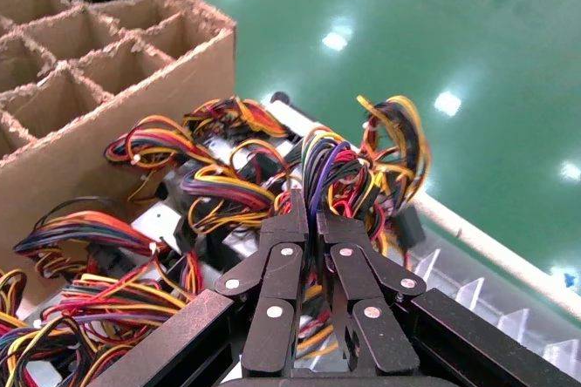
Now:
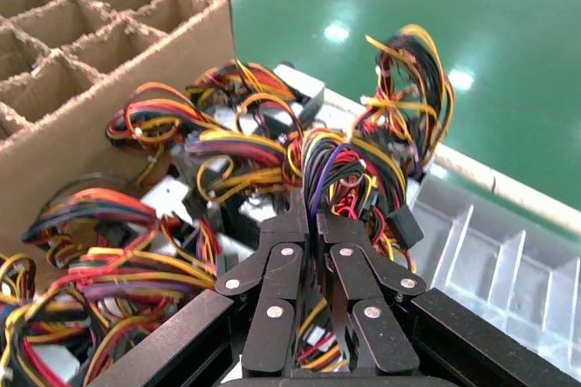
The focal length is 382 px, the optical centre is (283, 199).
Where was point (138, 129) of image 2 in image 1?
[136, 156]
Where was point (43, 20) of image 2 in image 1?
[52, 30]
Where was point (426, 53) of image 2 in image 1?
[407, 121]
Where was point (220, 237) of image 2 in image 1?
[204, 267]
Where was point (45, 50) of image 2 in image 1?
[52, 60]
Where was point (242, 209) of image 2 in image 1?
[227, 240]
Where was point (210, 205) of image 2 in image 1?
[198, 236]
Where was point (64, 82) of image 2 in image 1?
[67, 95]
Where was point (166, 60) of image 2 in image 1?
[168, 86]
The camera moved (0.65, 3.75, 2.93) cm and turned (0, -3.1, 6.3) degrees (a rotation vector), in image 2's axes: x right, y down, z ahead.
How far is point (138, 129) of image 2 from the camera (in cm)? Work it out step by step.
Same point in image 1: (136, 156)
Lens distortion: small
Without the rotation = (136, 156) rotated by (0, 3.1, -6.3) degrees = (156, 172)
Disparity in y = 172 − 129 = 43 px
Pixels from centre = 172 − 199 = -27 px
Depth = (focal length × move down − pixels from centre × move ahead) / disparity = (382 × 3.75 − (-27) × 2.93) / 43 = (1432.5 − (-79.11)) / 43 = 1511.61 / 43 = 35.2 cm
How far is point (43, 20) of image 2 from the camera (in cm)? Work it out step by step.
Same point in image 1: (52, 30)
Lens distortion: small
Without the rotation = (52, 30) rotated by (0, 3.1, -6.3) degrees = (63, 60)
Disparity in y = 60 − 20 = 40 px
Pixels from centre = 60 − 199 = -139 px
Depth = (focal length × move down − pixels from centre × move ahead) / disparity = (382 × 3.75 − (-139) × 2.93) / 40 = (1432.5 − (-407.27)) / 40 = 1839.77 / 40 = 46.0 cm
